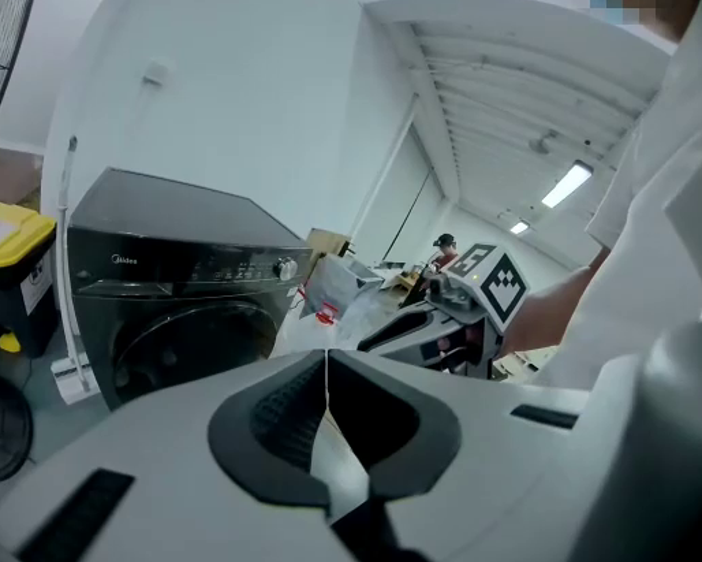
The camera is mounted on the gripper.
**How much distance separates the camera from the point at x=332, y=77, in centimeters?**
approximately 90.6 centimeters

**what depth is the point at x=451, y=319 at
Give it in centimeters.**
approximately 21.4 centimeters

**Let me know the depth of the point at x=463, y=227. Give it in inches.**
approximately 182.2 inches

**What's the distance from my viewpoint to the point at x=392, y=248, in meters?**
approximately 3.702 meters

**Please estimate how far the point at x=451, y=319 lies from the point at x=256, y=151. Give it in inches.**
approximately 45.7 inches

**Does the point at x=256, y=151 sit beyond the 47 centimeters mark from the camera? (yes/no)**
yes

